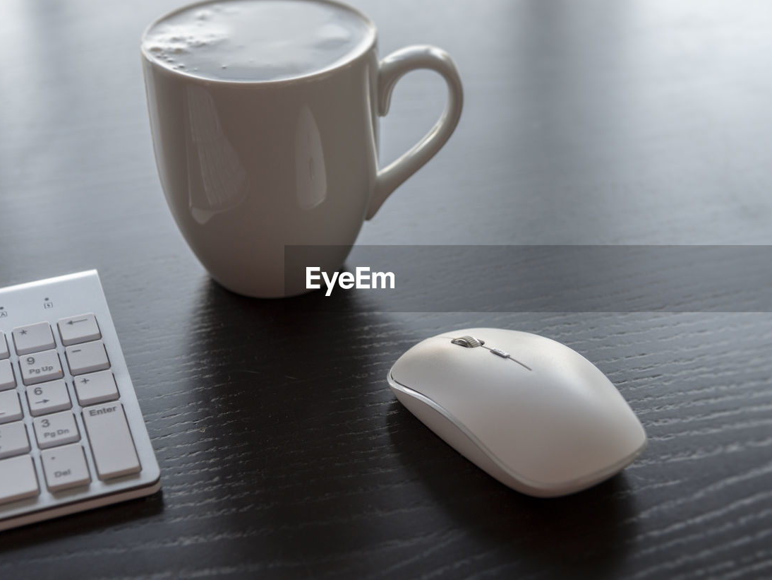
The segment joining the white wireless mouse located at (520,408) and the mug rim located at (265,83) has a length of 0.15 m.
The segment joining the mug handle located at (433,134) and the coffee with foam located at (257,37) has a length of 0.08 m.
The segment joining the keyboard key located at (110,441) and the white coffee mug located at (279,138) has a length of 0.13 m.
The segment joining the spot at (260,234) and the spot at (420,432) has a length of 0.10 m.
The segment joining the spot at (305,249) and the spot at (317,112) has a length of 0.06 m.
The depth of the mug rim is 0.48 m.
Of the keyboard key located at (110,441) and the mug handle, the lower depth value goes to the keyboard key.
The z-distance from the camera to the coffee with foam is 0.51 m.
